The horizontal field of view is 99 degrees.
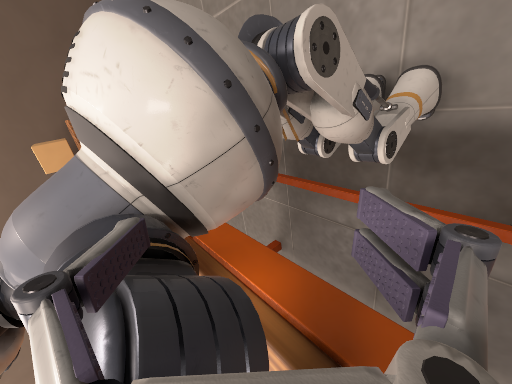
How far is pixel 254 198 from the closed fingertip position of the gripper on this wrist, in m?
0.14

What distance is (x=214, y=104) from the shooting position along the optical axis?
18.0 cm

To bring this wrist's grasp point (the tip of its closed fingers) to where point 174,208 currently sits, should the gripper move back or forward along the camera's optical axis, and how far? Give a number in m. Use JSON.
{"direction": "forward", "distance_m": 0.091}

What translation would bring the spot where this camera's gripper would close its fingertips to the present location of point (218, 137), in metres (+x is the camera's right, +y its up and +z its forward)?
(-0.030, 0.067, 0.060)

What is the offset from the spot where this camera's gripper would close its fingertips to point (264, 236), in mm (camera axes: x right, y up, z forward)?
(76, -366, 1787)

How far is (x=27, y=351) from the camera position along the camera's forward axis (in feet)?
7.68

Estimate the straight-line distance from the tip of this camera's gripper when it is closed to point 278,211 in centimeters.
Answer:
151.6

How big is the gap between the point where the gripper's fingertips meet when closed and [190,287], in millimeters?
51

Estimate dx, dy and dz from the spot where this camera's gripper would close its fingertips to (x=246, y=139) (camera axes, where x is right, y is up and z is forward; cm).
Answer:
(-0.7, 6.8, 7.3)

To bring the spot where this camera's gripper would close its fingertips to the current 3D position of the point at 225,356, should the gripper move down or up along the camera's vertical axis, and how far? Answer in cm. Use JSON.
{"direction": "down", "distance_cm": 6.1}

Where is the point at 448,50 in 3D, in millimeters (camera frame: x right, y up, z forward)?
(591, 434, 677)

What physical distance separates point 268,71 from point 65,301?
0.32 metres

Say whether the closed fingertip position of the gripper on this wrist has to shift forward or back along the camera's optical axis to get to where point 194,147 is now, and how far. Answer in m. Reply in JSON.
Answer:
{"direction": "forward", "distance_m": 0.058}

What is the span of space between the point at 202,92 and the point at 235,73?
3.6cm

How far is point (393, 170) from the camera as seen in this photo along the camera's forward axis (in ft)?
3.03

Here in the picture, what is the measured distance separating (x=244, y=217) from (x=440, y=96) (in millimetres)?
1630

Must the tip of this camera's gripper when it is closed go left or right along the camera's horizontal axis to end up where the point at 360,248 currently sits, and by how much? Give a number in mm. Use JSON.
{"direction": "right", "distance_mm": 61}

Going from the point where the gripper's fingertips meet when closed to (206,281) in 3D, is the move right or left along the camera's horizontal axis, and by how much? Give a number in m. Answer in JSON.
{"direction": "left", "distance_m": 0.031}

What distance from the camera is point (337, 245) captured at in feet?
4.32

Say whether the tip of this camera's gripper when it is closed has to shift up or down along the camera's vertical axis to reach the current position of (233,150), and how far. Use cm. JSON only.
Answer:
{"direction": "up", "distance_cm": 5.8}
